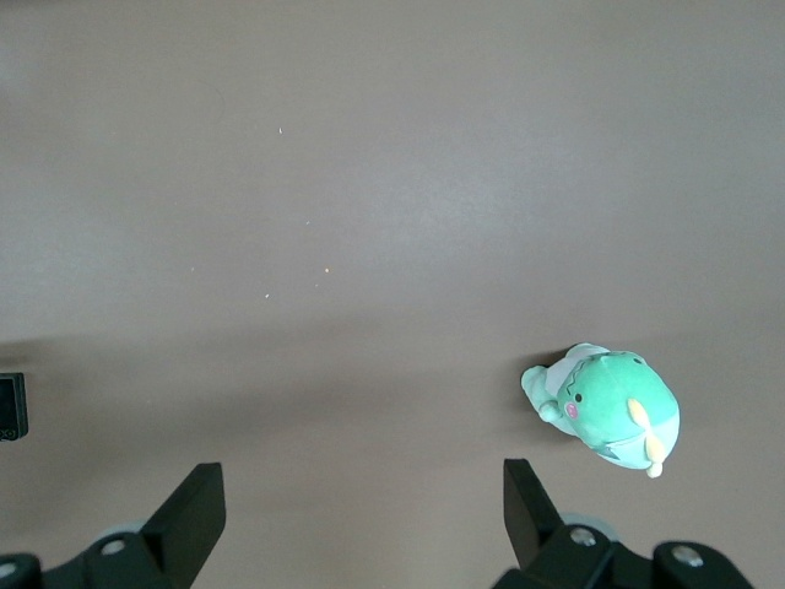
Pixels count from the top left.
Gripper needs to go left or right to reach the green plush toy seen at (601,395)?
Right
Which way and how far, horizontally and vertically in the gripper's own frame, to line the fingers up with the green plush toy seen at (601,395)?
Right 203 mm, down 62 mm
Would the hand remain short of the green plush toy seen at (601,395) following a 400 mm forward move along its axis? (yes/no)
No
